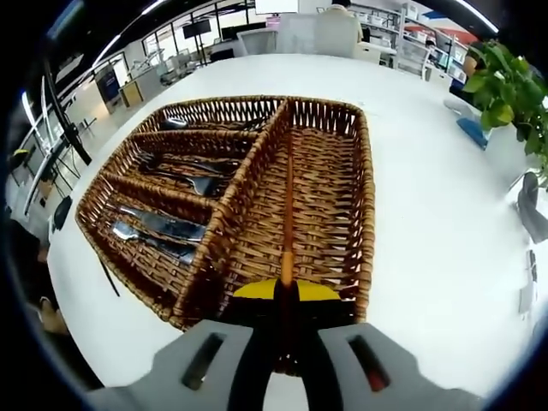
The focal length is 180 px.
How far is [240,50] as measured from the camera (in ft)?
9.734

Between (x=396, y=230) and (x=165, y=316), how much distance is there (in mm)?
199

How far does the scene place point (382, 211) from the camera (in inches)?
6.46

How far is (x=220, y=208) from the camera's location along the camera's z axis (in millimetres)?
118

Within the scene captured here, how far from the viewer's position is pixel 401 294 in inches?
4.47

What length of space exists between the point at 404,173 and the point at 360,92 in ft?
0.869

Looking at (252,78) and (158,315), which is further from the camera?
(252,78)

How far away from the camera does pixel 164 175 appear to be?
0.203m

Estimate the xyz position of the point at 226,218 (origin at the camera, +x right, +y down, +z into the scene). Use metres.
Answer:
(-0.040, 0.013, 0.122)

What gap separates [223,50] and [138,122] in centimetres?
427.1

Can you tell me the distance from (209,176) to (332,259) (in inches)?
6.03

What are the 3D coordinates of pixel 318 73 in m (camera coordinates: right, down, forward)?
(0.098, -0.366, 0.423)

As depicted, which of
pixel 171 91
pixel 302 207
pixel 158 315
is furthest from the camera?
pixel 171 91

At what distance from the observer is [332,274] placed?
0.419ft

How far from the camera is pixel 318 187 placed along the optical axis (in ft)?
0.580

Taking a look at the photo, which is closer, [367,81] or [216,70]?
[367,81]

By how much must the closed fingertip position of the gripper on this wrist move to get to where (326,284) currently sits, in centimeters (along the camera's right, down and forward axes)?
(2.1, 0.9, -0.4)

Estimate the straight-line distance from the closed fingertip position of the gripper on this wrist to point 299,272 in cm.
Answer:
0.3

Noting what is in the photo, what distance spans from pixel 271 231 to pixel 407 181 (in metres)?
0.175

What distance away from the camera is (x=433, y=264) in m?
0.125

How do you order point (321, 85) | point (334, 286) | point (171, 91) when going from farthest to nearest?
point (171, 91) → point (321, 85) → point (334, 286)

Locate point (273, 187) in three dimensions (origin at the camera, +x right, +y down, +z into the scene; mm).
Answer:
(-10, -13, 178)

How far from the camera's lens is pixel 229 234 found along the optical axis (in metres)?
0.130

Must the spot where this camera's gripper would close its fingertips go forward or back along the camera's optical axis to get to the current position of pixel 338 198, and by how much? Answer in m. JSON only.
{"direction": "forward", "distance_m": 0.041}

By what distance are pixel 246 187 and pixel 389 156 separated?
0.637 feet

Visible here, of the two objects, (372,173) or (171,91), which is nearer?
(372,173)

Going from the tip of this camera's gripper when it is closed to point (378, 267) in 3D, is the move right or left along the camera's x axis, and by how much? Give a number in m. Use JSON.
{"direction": "right", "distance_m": 0.069}
